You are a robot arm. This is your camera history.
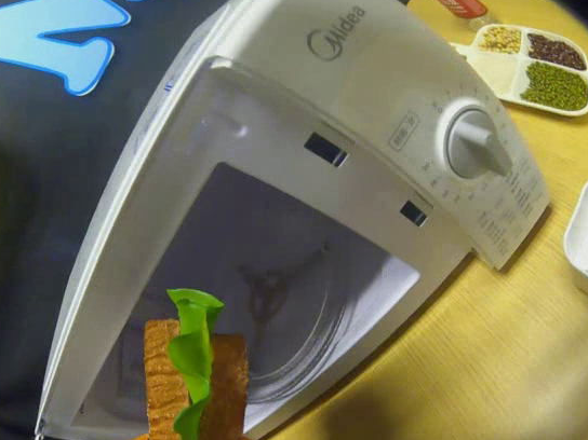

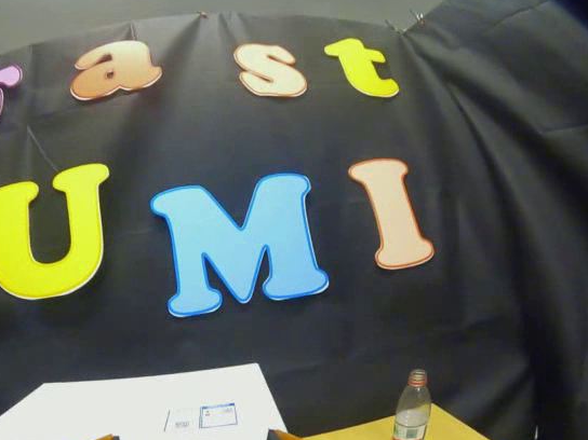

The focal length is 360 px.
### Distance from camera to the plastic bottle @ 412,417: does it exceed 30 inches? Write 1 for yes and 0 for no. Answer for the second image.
0

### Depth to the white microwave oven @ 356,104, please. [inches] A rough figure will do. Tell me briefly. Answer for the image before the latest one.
Its depth is about 5 inches.

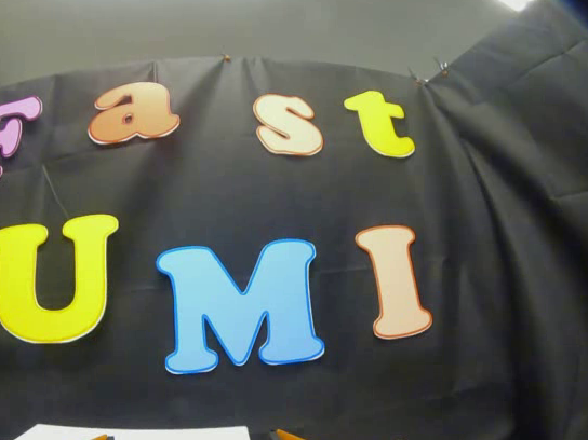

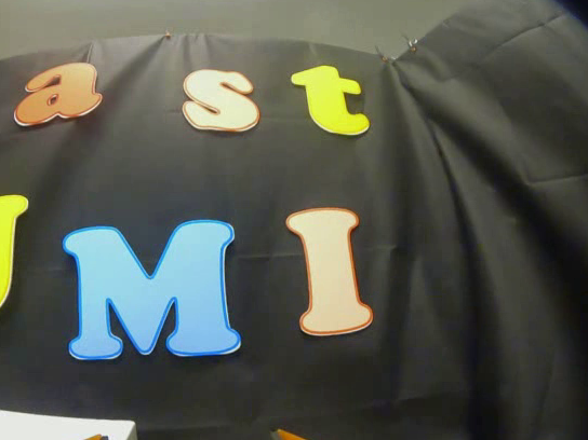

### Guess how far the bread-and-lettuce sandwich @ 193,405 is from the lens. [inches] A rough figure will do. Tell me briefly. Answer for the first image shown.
The depth is 3 inches.

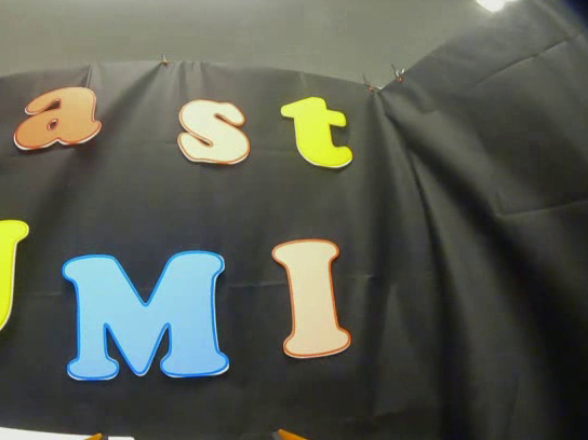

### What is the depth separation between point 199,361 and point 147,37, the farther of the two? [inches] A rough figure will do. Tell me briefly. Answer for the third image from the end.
44 inches behind.

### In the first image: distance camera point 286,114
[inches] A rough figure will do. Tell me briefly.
It's 5 inches away.

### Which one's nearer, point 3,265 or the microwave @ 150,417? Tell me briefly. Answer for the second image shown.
The microwave @ 150,417 is nearer.

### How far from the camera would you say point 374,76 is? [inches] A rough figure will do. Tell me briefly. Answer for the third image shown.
Point 374,76 sits about 44 inches away.

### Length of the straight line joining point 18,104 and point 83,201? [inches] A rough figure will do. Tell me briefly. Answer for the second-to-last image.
Looks like 16 inches.

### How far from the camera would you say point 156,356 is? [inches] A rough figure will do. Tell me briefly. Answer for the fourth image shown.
22 inches.

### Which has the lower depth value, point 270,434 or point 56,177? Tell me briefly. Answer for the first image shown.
Point 270,434 sits closer.

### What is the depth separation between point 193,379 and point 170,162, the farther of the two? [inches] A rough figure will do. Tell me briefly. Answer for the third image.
Point 170,162 is 7 inches farther back.

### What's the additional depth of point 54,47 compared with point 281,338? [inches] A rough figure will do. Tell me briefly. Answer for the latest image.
Approximately 32 inches.

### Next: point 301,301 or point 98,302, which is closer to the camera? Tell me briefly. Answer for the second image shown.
The nearer one is point 98,302.

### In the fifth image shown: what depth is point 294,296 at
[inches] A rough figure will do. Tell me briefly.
Estimated at 30 inches.

